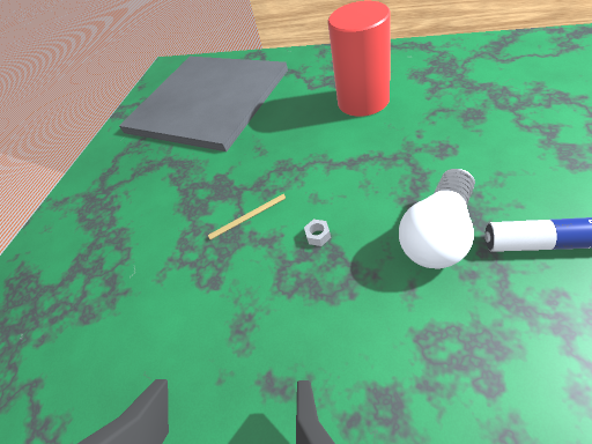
The actual distance between the bulb seen at <439, 223> and the cylinder seen at <361, 57> is close to 0.13 metres.
In the real scene, the battery seen at <539, 235> and pixel <133, 164> are separated by 0.27 metres, point to point.
When the battery seen at <539, 235> and the cylinder seen at <361, 57> are compared by camera distance, the farther is the cylinder.
In camera coordinates, the nut seen at <316, 227> has a depth of 0.21 metres.
The camera is separated from the bulb seen at <439, 223> by 0.16 metres.
